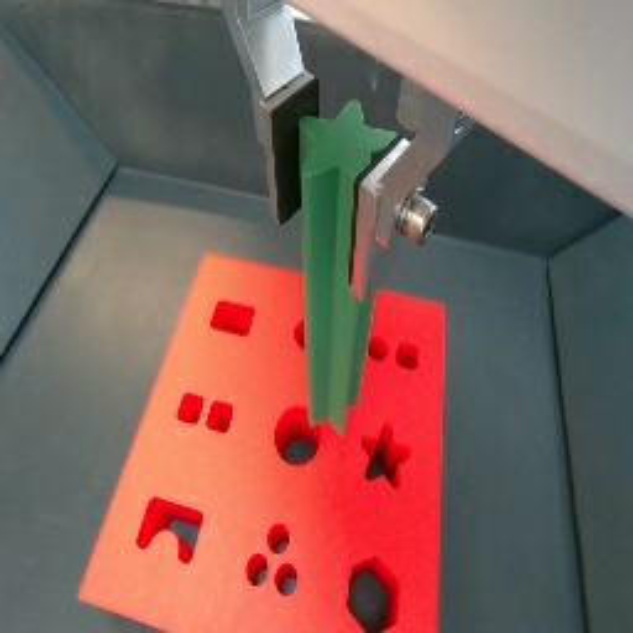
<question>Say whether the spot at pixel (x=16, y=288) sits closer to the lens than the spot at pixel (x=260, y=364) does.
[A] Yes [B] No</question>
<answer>B</answer>
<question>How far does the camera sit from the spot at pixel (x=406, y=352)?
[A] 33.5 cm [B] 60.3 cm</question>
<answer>A</answer>
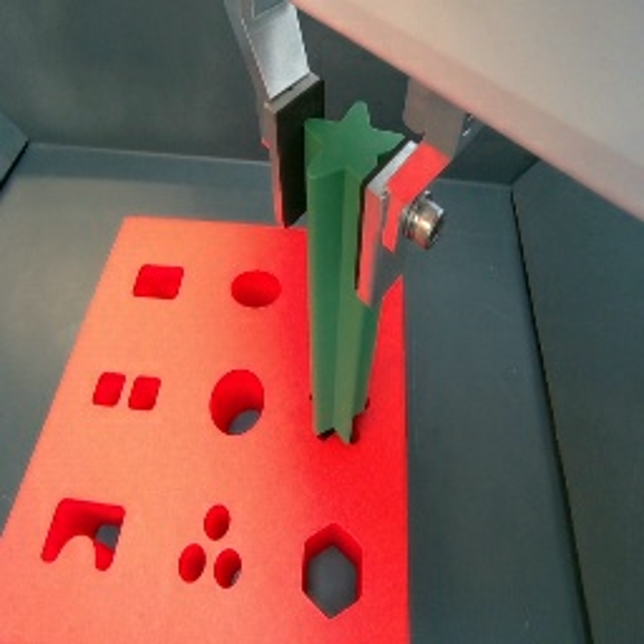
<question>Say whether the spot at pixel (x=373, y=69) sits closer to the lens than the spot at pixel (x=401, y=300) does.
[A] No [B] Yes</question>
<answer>A</answer>
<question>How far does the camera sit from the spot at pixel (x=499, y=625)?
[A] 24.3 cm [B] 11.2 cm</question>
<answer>A</answer>
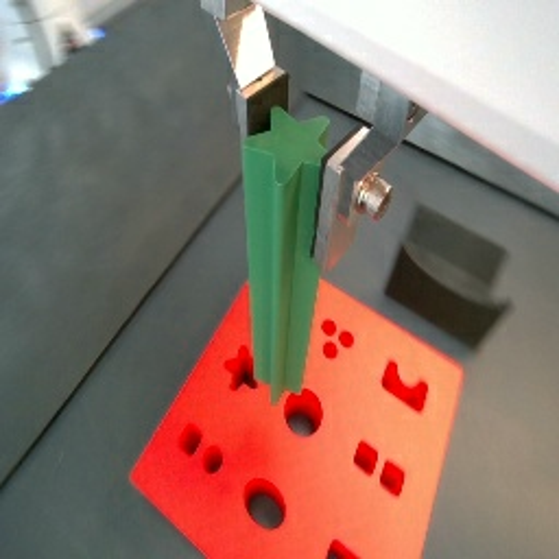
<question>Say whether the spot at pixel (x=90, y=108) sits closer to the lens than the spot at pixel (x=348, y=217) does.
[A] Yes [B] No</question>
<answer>B</answer>
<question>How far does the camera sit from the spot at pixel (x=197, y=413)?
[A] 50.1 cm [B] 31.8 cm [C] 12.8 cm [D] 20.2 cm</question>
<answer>B</answer>
